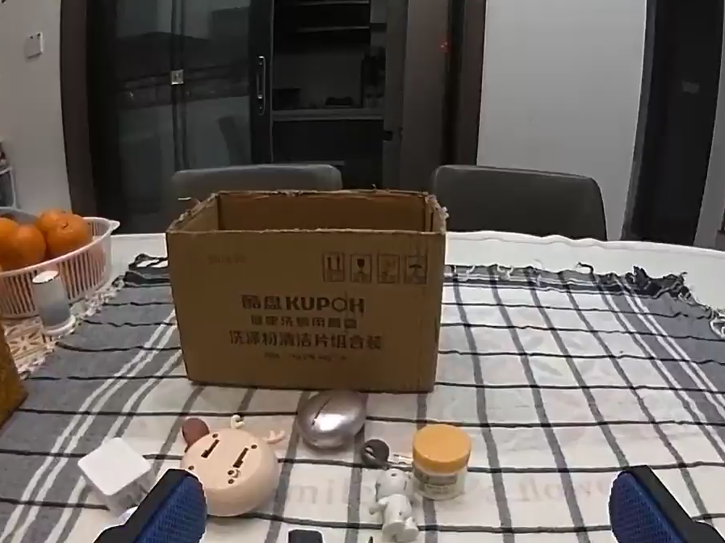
Which side of the image, left or right, is nearer to the pink round gadget?

Left.

In the camera image, which way should you move to go from the pink round gadget toward the white figurine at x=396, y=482, right or left?

Right.

